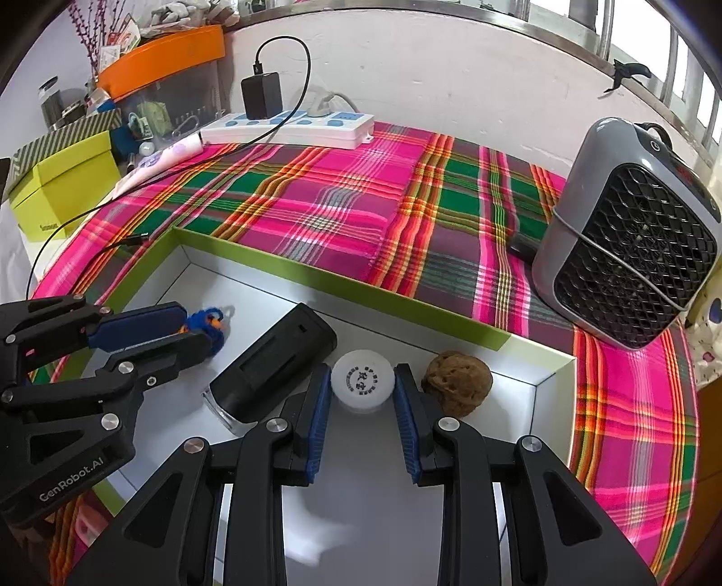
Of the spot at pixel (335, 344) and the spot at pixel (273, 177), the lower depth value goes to the spot at pixel (335, 344).
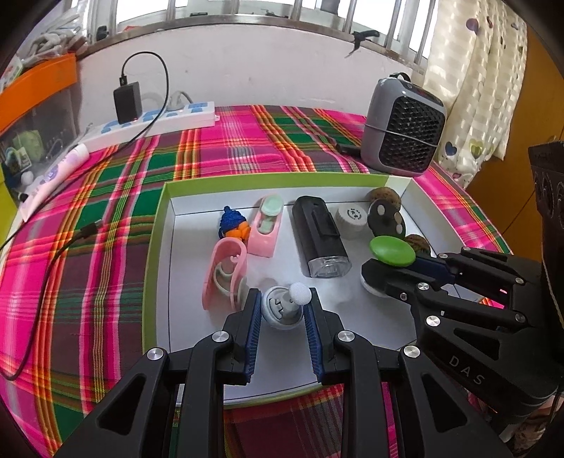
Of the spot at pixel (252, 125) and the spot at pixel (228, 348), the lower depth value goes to the spot at pixel (228, 348).
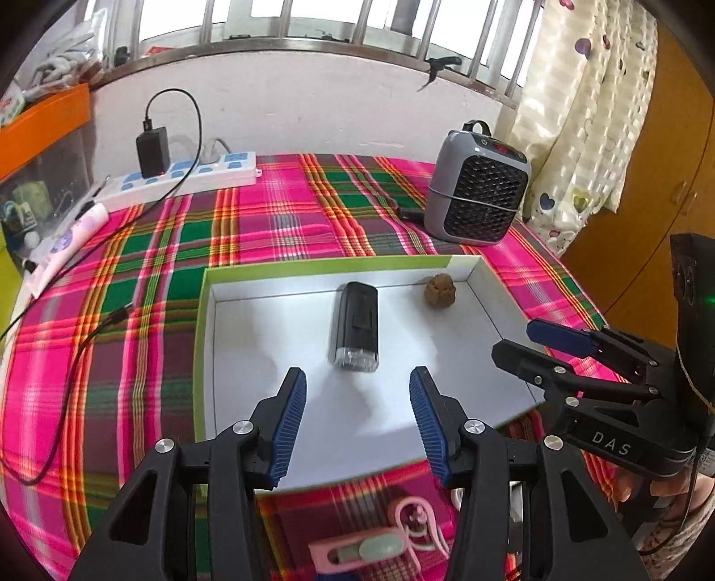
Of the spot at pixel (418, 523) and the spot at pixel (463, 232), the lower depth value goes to the spot at pixel (418, 523).
